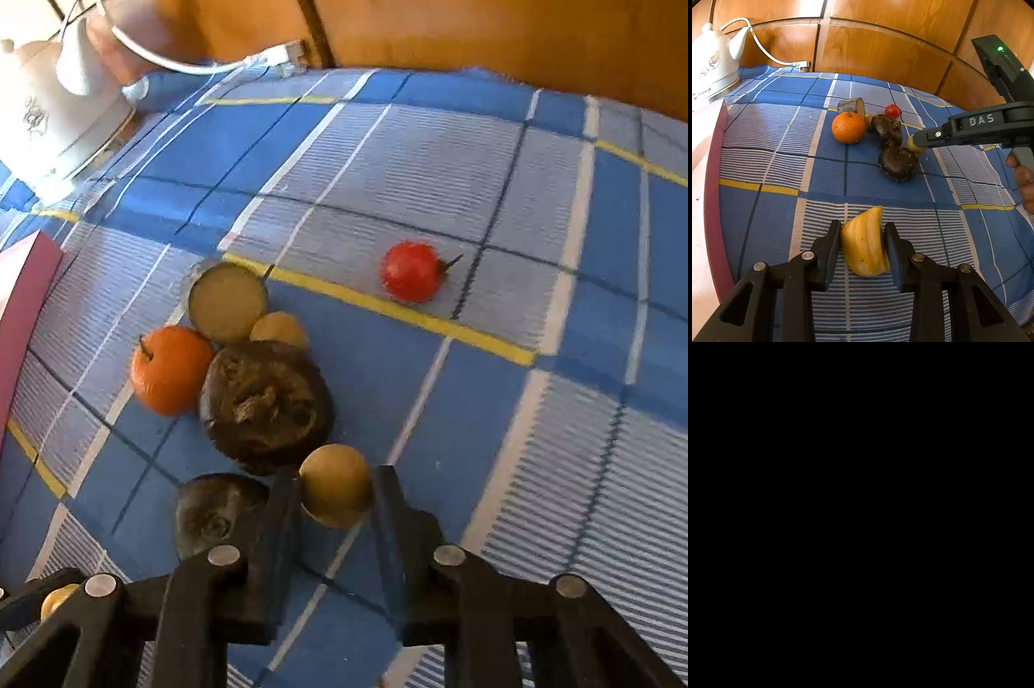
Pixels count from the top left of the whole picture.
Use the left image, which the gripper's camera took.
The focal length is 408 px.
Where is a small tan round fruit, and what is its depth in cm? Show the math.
Position in the image: (335, 486)
Endpoints: (335, 444), (335, 528)
Apparent size = 528 - 444 = 84 px
Actual size ≈ 2.6 cm
Distance = focal length · actual size / apparent size = 408 · 2.6 / 84 = 12.6 cm
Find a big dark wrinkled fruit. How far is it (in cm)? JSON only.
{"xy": [268, 407], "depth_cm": 13.4}
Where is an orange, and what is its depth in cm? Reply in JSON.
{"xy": [168, 370], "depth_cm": 15.2}
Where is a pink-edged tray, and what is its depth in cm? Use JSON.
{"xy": [13, 330], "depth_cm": 21.6}
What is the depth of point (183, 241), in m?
0.226
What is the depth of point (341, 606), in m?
0.127
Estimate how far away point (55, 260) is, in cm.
25.8
